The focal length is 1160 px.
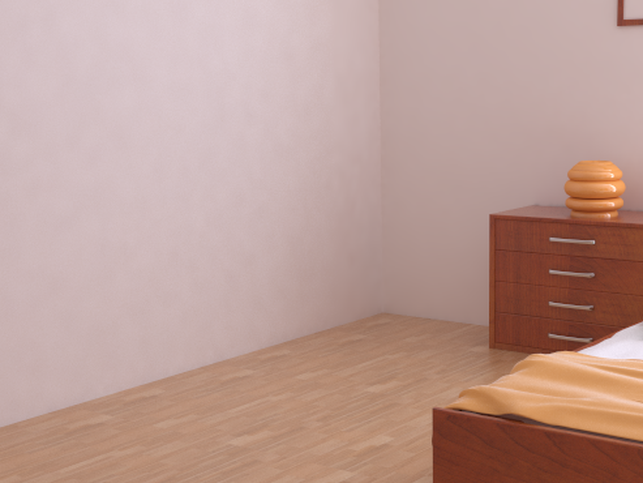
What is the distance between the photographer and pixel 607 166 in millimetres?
4995

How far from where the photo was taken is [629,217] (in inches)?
196

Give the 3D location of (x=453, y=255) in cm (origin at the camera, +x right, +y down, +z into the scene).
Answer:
(67, 7, 584)

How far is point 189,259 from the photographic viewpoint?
4984mm

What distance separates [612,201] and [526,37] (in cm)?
96

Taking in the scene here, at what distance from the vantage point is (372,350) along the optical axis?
17.4ft

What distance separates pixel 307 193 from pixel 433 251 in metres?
0.77

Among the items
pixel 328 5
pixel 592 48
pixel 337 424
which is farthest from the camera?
pixel 328 5

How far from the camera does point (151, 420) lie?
4290 millimetres

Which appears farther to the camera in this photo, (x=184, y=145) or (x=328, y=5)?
(x=328, y=5)

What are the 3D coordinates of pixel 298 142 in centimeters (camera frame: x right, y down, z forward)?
(-11, -46, 551)

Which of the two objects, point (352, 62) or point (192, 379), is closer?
point (192, 379)

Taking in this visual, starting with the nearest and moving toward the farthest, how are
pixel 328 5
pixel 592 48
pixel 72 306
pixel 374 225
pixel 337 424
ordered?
1. pixel 337 424
2. pixel 72 306
3. pixel 592 48
4. pixel 328 5
5. pixel 374 225

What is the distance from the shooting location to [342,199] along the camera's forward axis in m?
5.81

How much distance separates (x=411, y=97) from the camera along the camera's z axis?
5.88 metres

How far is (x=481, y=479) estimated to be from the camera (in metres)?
3.25

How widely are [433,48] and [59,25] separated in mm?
2081

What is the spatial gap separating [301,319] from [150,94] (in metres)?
1.44

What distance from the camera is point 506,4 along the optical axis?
5488 millimetres

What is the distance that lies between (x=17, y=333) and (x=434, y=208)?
2376mm

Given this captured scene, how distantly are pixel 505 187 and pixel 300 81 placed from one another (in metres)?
1.11

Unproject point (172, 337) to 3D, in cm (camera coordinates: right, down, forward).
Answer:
(-63, 41, 493)

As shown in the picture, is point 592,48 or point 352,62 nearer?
point 592,48
